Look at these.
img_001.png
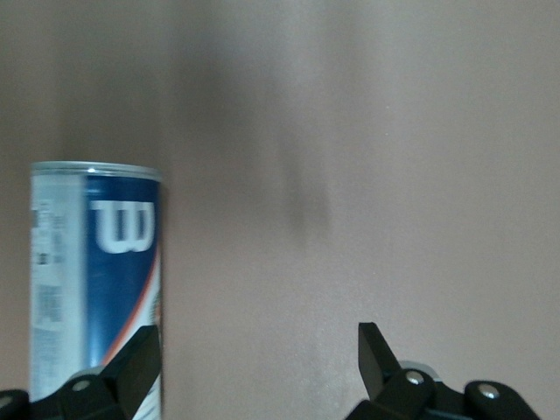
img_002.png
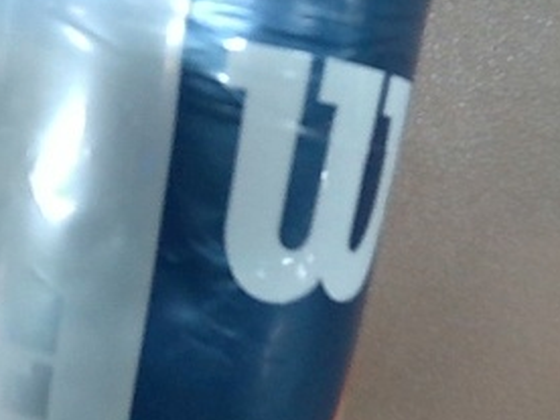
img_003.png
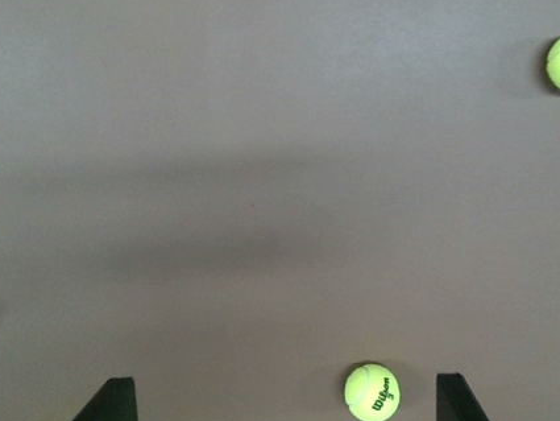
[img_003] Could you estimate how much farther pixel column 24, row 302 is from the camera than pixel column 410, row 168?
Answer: 0.097 m
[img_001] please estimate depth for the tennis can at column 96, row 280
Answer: 0.202 m
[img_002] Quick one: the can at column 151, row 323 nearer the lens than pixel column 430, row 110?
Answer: yes
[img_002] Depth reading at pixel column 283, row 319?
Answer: 0.105 m
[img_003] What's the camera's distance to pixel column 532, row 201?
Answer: 0.589 m
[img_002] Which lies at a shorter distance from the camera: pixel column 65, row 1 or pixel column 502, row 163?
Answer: pixel column 65, row 1
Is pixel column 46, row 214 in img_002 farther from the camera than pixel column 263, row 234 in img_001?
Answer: no
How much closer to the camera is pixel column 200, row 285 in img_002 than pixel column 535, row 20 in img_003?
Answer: 0.440 m
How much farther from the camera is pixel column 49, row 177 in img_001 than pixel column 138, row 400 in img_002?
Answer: 0.097 m
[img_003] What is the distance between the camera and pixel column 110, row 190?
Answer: 0.642 m
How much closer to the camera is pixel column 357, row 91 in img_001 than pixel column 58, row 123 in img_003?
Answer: 0.366 m
